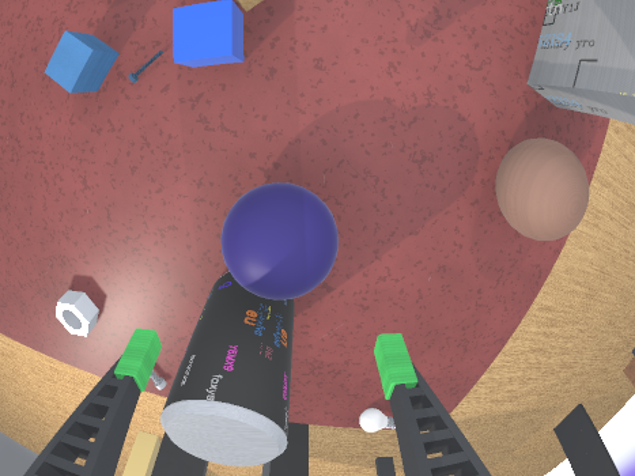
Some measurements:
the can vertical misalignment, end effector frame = Down: 3.8 cm.
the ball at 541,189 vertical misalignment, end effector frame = Up: 4.4 cm.
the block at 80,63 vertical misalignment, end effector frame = Up: 11.2 cm.
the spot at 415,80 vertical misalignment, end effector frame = Up: 9.0 cm.
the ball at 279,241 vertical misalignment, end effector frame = Up: 1.1 cm.
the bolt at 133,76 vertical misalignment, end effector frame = Up: 9.8 cm.
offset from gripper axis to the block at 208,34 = Left: 3.3 cm, then up: 11.1 cm.
